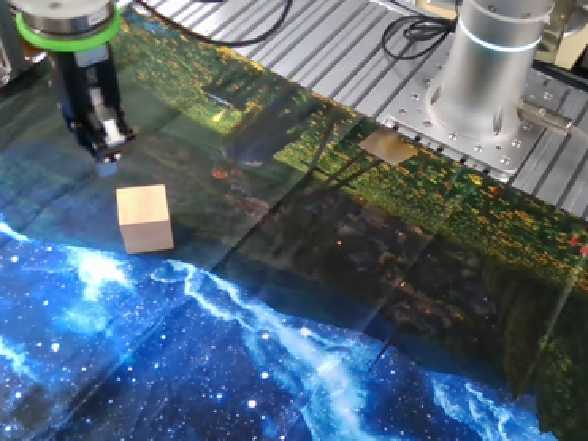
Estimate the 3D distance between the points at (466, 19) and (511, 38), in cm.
7.1
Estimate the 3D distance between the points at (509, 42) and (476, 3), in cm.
7.0
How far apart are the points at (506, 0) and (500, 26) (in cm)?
3.9
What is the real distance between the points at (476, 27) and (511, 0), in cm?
7.0
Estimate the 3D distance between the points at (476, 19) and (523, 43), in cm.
7.5
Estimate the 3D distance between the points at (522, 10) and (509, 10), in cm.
1.7
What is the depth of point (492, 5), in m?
0.971
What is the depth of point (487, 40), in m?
1.013
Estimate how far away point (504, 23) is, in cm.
98.3
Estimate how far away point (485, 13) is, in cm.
98.5
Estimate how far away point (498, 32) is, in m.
0.997
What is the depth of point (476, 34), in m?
1.017
